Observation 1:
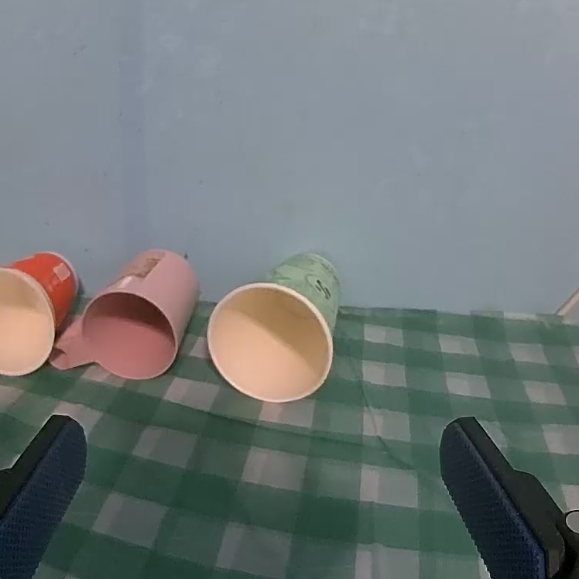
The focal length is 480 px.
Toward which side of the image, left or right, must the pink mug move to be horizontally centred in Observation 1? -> right
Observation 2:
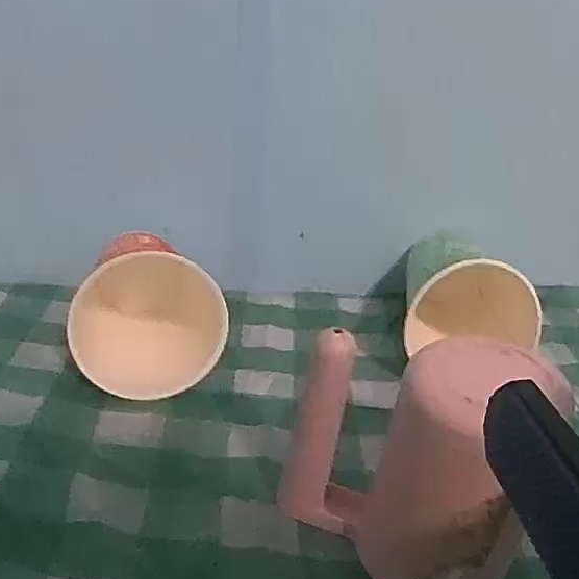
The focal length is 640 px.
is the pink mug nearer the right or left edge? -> right
